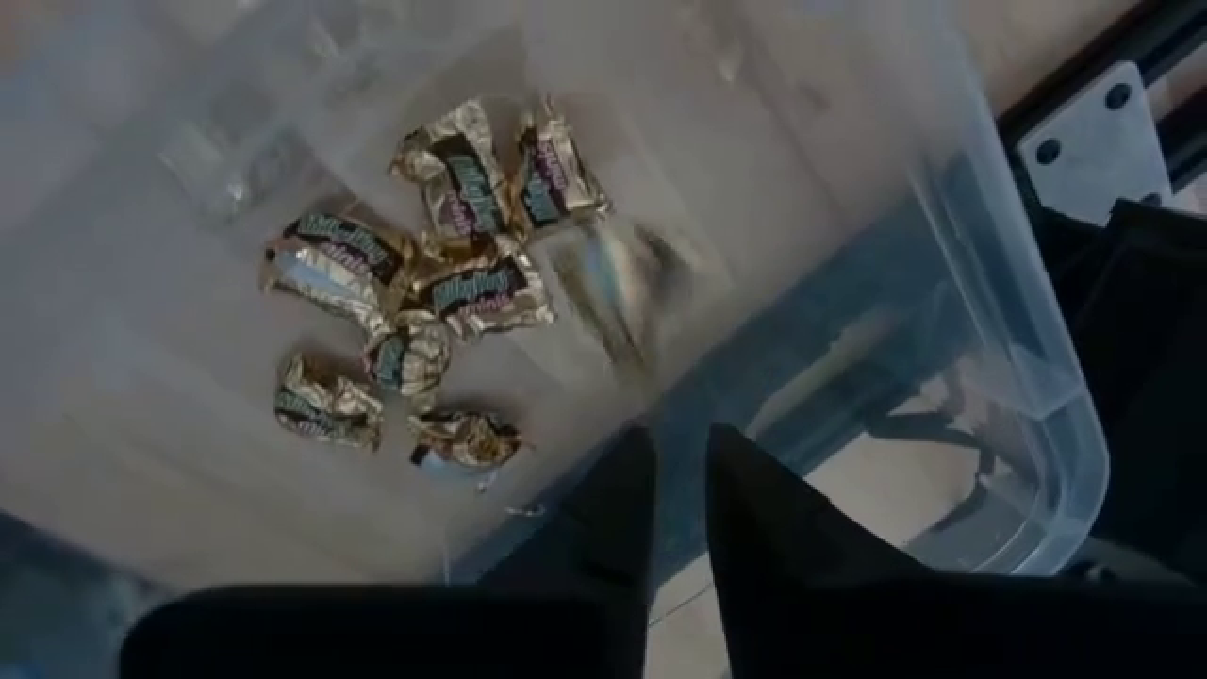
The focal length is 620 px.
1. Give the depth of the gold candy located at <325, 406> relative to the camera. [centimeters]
23 centimeters
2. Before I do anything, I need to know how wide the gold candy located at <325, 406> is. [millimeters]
26 millimeters
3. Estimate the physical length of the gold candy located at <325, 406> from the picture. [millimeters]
38 millimeters
